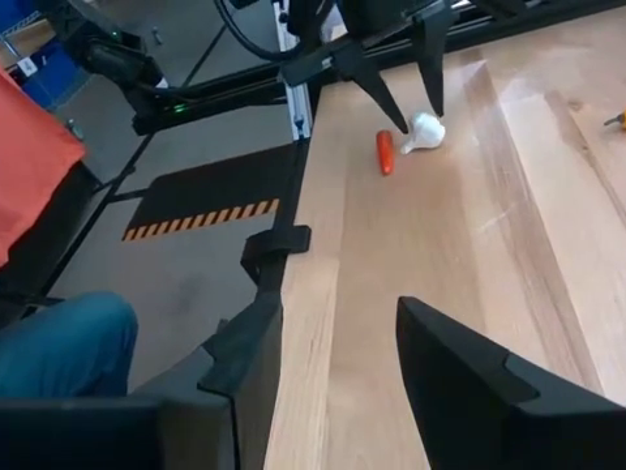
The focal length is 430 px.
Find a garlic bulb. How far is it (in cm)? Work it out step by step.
Position in the image: (427, 135)
Edges: (411, 132), (441, 143)
Span in pixels = sqrt((441 - 411)^2 + (143 - 132)^2) = 32 px
Physical span ≈ 2.8 cm
Depth = focal length * physical span / span in pixels = 430 * 2.8 / 32 = 37.6 cm
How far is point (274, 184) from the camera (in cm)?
187.7
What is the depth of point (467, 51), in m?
0.461
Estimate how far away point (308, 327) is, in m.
0.287
